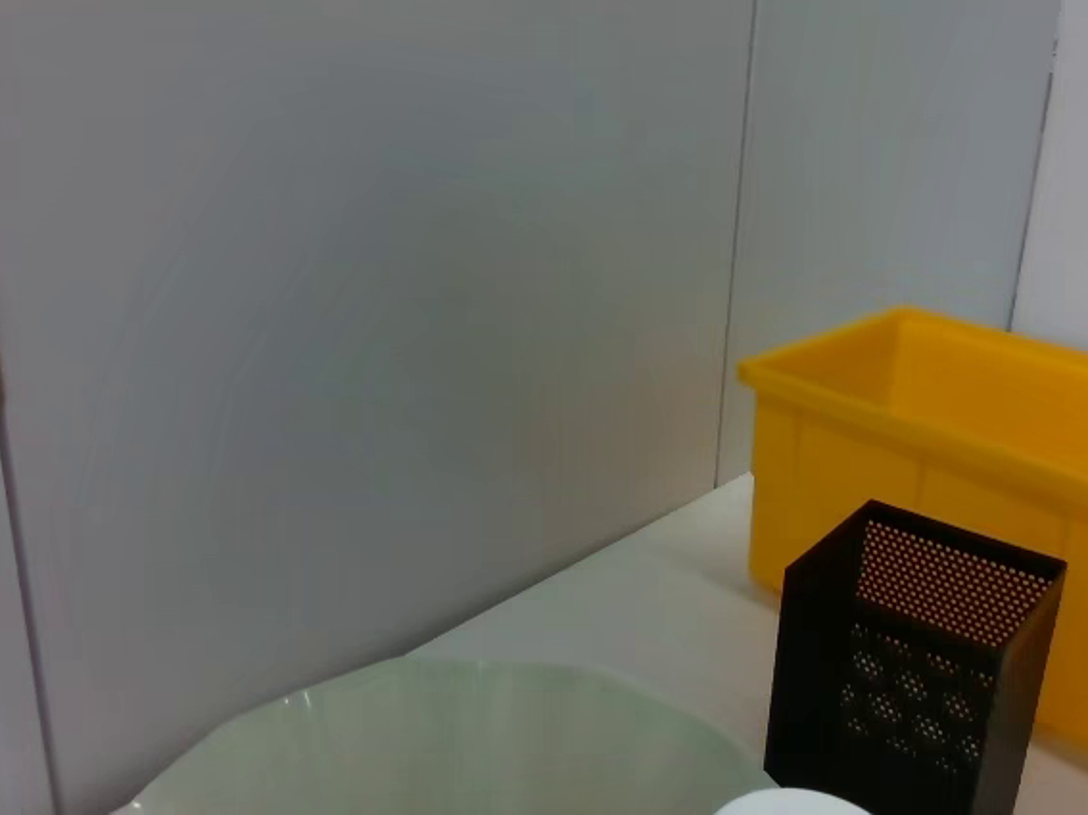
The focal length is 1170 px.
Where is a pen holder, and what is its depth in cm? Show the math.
Pixel: (904, 662)
Endpoints: (778, 636), (1040, 694)
Apparent size = sqrt((1040 - 778)^2 + (694 - 636)^2) = 268 px
Actual size ≈ 9.3 cm
Depth = focal length * actual size / apparent size = 1170 * 9.3 / 268 = 40.6 cm
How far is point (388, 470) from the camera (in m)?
0.51
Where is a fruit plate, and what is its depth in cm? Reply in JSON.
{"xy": [455, 721], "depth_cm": 43.0}
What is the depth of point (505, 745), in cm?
42.7
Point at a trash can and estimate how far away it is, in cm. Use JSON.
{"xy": [973, 415], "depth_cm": 61.0}
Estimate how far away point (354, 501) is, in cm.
50.5
